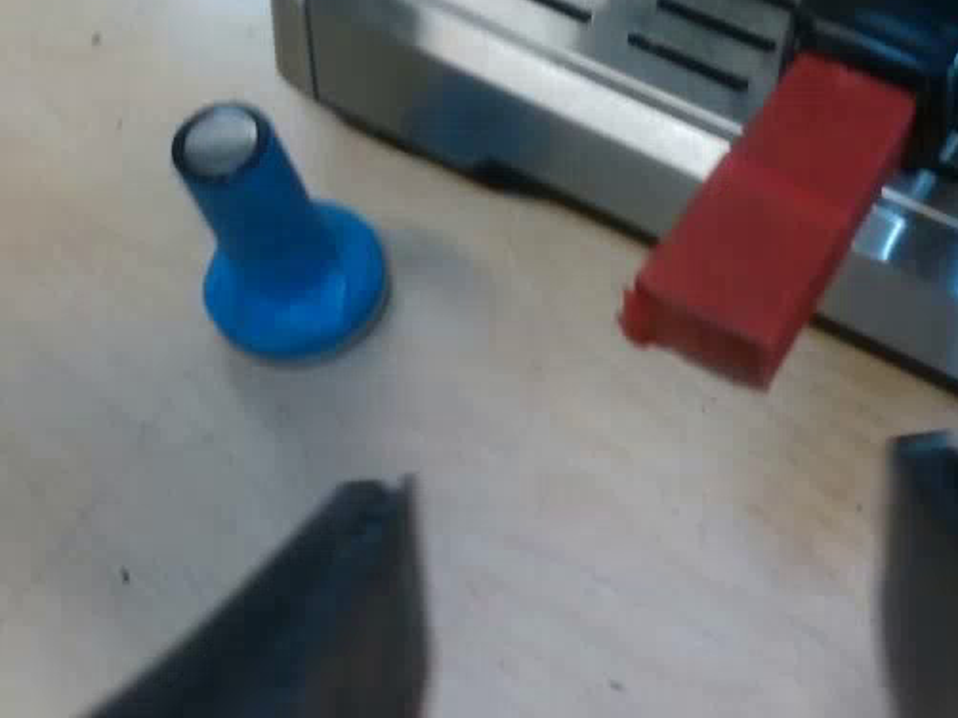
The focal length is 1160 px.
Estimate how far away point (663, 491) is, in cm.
30.8
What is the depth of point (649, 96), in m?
0.307
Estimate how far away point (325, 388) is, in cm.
33.0
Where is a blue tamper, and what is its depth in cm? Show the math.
Position in the image: (277, 251)
Endpoints: (172, 152), (353, 339)
Size in the image = √((353 − 172)² + (339 − 152)²) = 260 px
Physical size ≈ 7.2 cm
Distance = focal length × physical size / size in the image = 1160 × 7.2 / 260 = 32.1 cm
